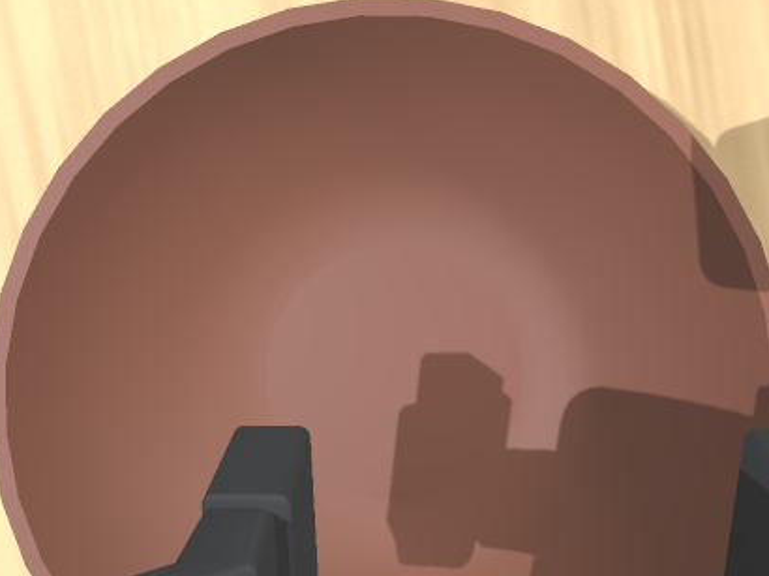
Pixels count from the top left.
Query: Gripper needs to go left or right to reach the bowl seen at column 430, row 349?
Result: left
Query: How far the fingers are from the spot at pixel column 241, row 57 in cm? Leave out the unit.
Result: 8.6
Query: In the direction the gripper is pointing, how far off is the bowl seen at column 430, row 349 in cm? Leave out the unit.
Result: 6.5
